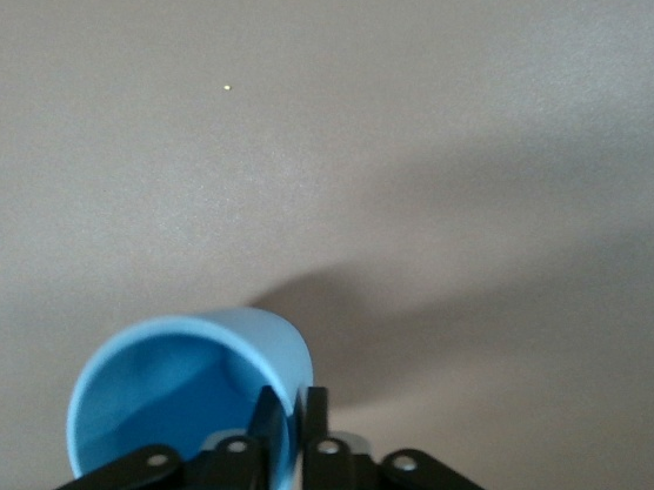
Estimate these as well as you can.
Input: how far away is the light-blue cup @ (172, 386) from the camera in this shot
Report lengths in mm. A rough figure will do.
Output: 195 millimeters
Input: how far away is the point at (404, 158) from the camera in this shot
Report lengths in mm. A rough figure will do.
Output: 229 millimeters
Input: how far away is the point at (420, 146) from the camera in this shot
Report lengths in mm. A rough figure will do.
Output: 228 millimeters
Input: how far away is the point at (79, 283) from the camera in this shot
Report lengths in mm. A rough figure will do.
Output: 253 millimeters
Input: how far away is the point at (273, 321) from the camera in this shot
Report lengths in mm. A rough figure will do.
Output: 230 millimeters
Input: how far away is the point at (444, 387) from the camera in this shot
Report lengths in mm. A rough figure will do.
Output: 241 millimeters
